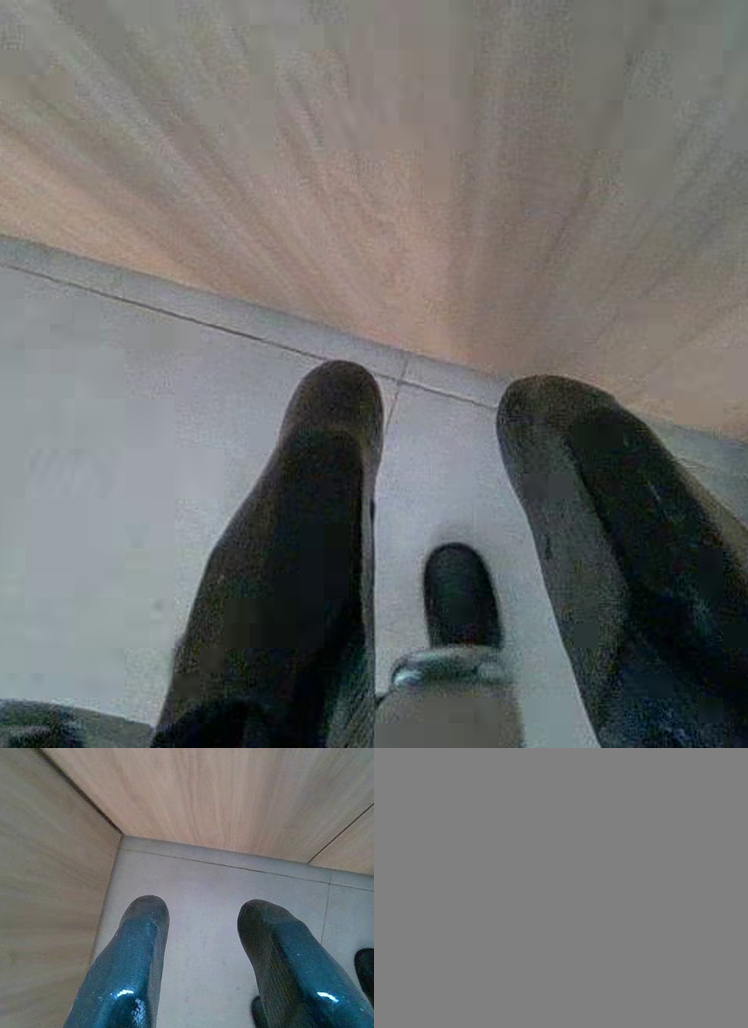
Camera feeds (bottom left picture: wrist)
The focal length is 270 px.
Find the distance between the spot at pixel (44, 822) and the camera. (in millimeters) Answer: Around 452 mm
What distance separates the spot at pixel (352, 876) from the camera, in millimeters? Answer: Around 667 mm
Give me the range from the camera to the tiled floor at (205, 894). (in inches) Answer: Around 28.0 in
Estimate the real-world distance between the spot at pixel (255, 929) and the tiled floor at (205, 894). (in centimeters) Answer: Around 62.6 cm
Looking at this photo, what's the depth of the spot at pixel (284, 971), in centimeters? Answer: Around 6.3 cm
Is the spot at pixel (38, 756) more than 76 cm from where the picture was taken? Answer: Nope
